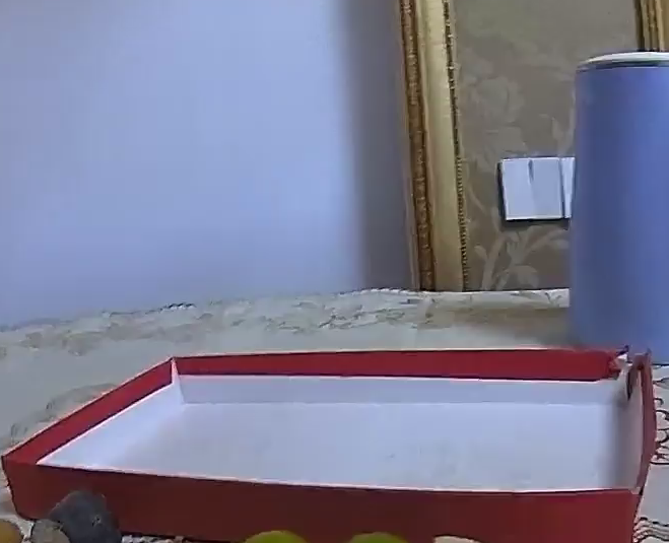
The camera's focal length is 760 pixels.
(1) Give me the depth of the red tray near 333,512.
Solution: 282 mm
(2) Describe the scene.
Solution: A shallow red box with a white inside sits on a pale patterned cloth, with a tall blue cylinder behind it on the right. A few rounded objects, some yellow-green and one dark grey, peek in at the bottom edge. Behind are a pale bluish surface, an ornate gold frame and a patterned wall with a white switch-like plate.
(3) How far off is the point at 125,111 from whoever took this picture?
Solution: 1172 mm
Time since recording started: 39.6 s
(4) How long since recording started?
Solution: 39.6 seconds
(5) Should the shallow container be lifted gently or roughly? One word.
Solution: Gently
